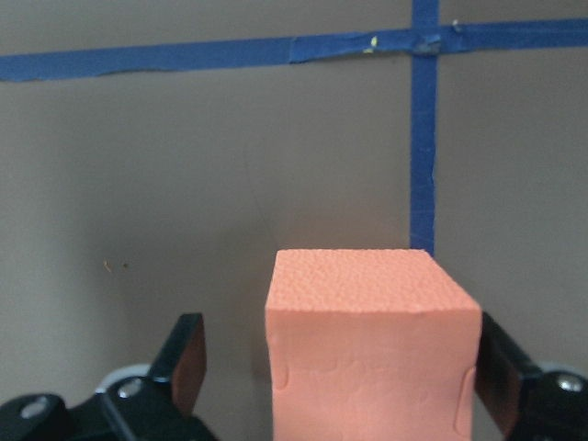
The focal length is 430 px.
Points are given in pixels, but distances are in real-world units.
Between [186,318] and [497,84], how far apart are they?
0.463ft

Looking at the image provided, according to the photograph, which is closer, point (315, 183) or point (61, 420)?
point (61, 420)

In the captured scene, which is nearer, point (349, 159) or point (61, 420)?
point (61, 420)

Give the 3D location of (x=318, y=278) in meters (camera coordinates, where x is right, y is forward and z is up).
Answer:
(0.006, 0.141, -0.020)

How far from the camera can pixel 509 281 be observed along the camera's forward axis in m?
0.177

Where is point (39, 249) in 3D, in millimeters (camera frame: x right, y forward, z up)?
(-108, 176, -13)

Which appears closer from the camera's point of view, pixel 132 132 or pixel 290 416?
pixel 290 416

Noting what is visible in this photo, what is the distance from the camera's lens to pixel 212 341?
0.184 m

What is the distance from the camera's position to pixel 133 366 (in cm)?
18.6

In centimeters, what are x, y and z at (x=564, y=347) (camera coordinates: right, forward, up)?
(11.2, 18.3, -5.5)

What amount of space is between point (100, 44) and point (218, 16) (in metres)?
0.045

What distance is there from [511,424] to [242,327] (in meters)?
0.122

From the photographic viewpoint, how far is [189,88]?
163 millimetres

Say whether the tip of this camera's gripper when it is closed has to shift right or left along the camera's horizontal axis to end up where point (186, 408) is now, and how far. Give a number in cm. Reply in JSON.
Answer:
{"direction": "left", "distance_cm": 4.4}

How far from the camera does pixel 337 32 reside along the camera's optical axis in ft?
0.520

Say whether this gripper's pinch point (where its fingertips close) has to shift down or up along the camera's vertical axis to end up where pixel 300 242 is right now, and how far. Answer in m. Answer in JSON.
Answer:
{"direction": "up", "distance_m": 0.029}

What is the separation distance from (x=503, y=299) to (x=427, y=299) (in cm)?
7.4

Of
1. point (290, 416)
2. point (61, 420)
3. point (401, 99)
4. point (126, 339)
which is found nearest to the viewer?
point (61, 420)

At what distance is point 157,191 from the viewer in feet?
0.561

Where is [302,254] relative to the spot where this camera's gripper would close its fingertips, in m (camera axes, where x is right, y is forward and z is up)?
(-0.011, 0.008, 0.025)

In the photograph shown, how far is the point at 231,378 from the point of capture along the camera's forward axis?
0.187 metres

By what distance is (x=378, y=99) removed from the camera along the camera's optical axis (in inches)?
6.42

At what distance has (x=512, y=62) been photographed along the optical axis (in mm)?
160

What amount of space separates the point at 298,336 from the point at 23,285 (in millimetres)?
131

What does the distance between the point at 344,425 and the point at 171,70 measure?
0.136 meters

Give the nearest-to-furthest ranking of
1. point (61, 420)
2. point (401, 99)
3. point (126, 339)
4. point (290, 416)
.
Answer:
point (61, 420), point (290, 416), point (401, 99), point (126, 339)

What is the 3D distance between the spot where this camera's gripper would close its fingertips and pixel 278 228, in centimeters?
4.3
